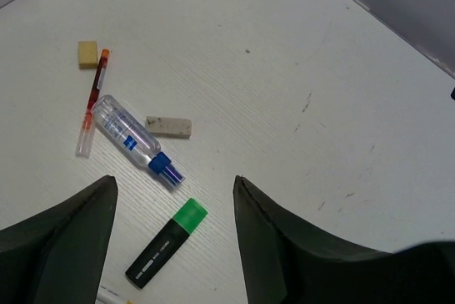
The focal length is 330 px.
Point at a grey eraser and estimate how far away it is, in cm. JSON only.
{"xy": [159, 126], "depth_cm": 38.7}
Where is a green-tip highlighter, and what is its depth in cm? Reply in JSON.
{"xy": [189, 217], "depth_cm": 35.1}
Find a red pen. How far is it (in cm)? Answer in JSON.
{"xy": [85, 140], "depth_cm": 37.3}
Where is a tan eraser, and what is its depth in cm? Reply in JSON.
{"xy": [87, 47], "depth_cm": 40.6}
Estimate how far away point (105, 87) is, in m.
0.404
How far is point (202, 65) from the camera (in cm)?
43.8
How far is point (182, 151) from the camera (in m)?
0.392
